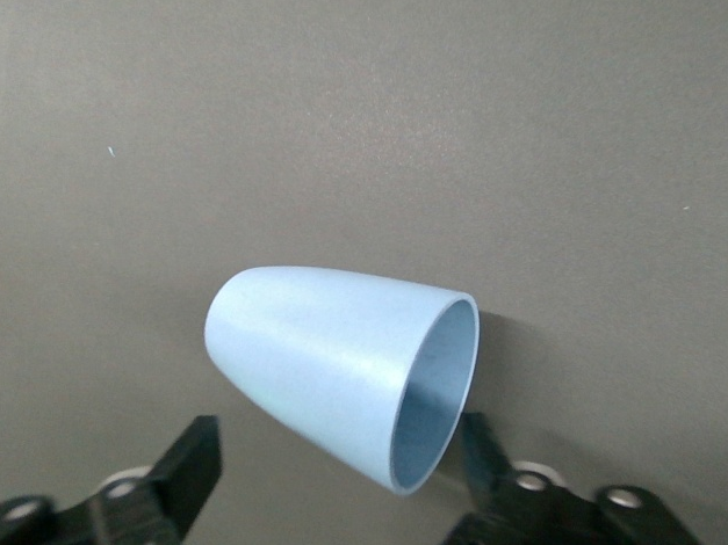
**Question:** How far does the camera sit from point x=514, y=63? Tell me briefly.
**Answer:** The distance from the camera to point x=514, y=63 is 19.6 cm.

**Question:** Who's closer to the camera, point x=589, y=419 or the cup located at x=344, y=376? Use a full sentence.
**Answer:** Between point x=589, y=419 and the cup located at x=344, y=376, the one more in the foreground is the cup located at x=344, y=376.

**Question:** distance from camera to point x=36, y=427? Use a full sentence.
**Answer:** From the viewpoint of this photo, point x=36, y=427 is 35.4 cm away.

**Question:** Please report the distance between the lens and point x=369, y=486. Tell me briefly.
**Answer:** Looking through the camera, point x=369, y=486 is about 22.6 cm away.

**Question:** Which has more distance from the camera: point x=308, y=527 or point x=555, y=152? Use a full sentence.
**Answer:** Of point x=555, y=152 and point x=308, y=527, the more remote from the camera is point x=308, y=527.

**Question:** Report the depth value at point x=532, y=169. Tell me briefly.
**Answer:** Point x=532, y=169 appears at a camera distance of 19.2 cm.

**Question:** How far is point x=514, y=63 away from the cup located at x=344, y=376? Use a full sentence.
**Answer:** The 3D distance between point x=514, y=63 and the cup located at x=344, y=376 comes to 15.4 cm.

